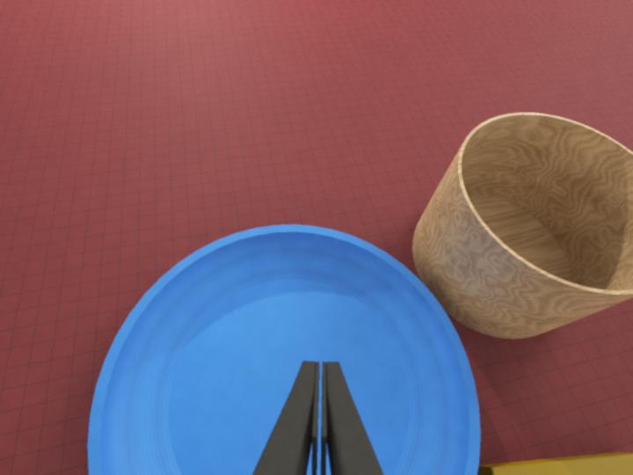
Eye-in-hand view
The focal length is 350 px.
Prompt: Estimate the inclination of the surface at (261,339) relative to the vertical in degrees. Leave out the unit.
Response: 90

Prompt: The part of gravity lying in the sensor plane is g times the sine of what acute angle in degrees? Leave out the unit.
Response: 31

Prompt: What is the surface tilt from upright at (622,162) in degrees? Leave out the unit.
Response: 0

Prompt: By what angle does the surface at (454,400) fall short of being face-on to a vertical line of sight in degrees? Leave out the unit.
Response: 44

